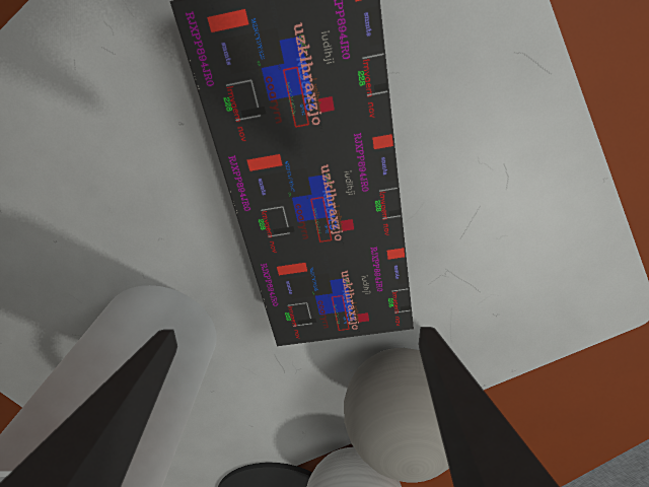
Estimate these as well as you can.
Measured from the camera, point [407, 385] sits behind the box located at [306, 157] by 1.4 inches.
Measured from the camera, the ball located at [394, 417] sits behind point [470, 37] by 1.0 inches.
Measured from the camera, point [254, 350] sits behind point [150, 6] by 3.5 inches.
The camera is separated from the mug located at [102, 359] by 7.2 inches.
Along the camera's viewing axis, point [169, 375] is 7.6 inches out.
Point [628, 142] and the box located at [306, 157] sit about 6.1 inches from each other.
